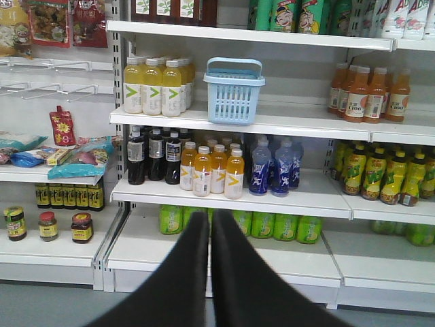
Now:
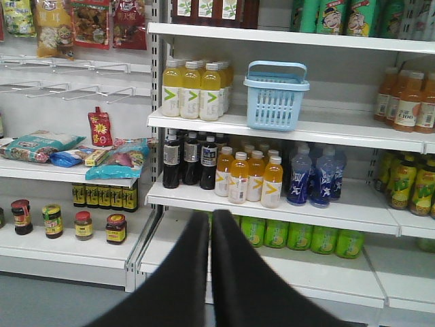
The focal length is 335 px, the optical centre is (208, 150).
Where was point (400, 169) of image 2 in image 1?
[352, 158]
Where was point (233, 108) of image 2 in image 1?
[195, 104]
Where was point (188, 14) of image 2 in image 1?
[147, 12]
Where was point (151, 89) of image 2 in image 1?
[113, 87]
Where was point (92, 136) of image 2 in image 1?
[55, 136]
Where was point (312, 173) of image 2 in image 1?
[272, 164]
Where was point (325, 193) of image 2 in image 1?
[284, 182]
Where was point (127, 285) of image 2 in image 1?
[95, 282]
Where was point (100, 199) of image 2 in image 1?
[65, 200]
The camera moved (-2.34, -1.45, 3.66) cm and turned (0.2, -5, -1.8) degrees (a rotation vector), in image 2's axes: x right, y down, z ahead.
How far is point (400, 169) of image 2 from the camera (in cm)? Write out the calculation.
Same point in image 1: (352, 158)
Lens distortion: small
Corrected for the turn = (352, 158) rotated by (-0.2, 5, 1.8) degrees = (388, 165)
Parallax in x = 388 − 400 = -12 px
Pixels from centre = 388 − 208 = 180 px
Depth = (focal length × move right − pixels from centre × move ahead) ÷ parallax = (335 × (-2.34) − 180 × 3.66) ÷ (-12) = (-783.9 − 658.8) ÷ (-12) = -1442.7 ÷ (-12) = 120.2 cm
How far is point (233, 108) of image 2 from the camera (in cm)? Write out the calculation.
Same point in image 1: (195, 104)
Lens distortion: small
Corrected for the turn = (195, 104) rotated by (-0.2, 5, 1.8) degrees = (226, 105)
Parallax in x = 226 − 233 = -7 px, too small to triangulate
Depth ≈ 133.2 cm
